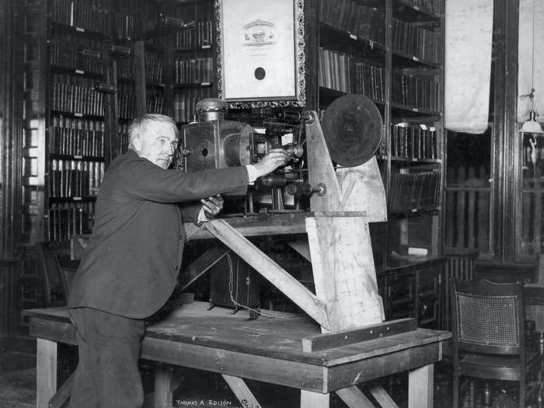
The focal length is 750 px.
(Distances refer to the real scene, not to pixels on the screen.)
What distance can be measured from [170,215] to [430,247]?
4.16m

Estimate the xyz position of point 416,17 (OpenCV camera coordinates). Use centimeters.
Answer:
(125, -161, 650)

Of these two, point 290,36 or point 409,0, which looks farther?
point 409,0

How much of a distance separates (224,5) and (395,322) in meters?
2.02

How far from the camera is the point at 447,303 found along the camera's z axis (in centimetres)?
611

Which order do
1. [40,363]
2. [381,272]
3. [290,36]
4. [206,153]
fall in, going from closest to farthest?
1. [206,153]
2. [40,363]
3. [290,36]
4. [381,272]

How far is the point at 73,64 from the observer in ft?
20.3

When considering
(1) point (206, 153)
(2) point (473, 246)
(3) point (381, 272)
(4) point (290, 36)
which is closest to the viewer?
(1) point (206, 153)

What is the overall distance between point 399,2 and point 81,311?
442cm

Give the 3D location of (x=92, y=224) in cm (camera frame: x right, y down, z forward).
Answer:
(-145, 17, 609)

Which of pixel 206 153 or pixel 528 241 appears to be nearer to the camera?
pixel 206 153

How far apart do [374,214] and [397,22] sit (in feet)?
12.5

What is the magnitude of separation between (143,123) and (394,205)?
3556 millimetres

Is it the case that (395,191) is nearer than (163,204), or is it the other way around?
(163,204)

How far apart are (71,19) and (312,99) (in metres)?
2.49

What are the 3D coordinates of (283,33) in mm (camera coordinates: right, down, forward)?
(59, -886, 3930)

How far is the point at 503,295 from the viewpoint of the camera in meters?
3.66

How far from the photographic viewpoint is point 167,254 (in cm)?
258

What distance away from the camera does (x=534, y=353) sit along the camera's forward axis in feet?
13.1

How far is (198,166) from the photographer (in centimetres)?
261

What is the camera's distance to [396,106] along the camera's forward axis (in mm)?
5953

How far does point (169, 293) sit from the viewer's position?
2578 mm

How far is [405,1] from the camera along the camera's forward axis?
20.2 ft
